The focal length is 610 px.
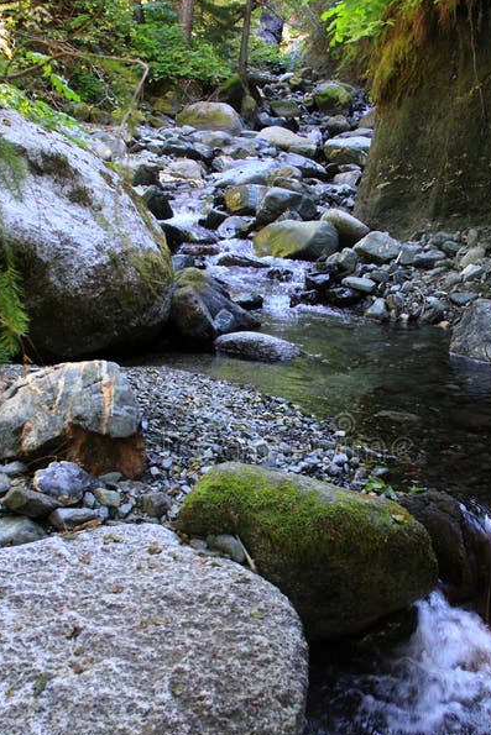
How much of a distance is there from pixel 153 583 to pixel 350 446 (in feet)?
8.98

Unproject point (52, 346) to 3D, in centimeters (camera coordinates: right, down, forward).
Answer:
(-164, -16, 542)

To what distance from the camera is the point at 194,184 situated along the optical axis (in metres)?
15.2

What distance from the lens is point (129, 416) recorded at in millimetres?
3595

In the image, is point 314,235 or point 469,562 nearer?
point 469,562

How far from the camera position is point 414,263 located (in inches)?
389

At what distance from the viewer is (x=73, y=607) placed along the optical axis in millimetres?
2390

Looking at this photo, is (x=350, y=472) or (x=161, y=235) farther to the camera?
(x=161, y=235)

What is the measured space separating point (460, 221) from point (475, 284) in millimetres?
1566

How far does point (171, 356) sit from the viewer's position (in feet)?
22.5

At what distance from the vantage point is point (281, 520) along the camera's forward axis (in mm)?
3039

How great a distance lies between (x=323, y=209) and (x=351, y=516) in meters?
11.3

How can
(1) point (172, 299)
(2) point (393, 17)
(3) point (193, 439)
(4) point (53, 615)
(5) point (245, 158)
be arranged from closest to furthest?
(4) point (53, 615)
(3) point (193, 439)
(1) point (172, 299)
(2) point (393, 17)
(5) point (245, 158)

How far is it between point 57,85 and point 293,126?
20.0 metres

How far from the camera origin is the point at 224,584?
2.58 m

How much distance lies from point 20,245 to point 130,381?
1.34 m

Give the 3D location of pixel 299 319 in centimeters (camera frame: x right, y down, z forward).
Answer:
(80, -68, 898)

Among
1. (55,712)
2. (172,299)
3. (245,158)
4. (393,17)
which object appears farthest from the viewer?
(245,158)

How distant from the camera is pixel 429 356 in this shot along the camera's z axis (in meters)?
7.50

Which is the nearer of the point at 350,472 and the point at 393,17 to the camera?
the point at 350,472

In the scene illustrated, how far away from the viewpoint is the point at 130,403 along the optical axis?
3657 millimetres

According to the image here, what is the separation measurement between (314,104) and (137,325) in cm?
2114

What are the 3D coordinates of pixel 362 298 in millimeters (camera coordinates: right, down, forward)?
(1853, -1067, 9727)
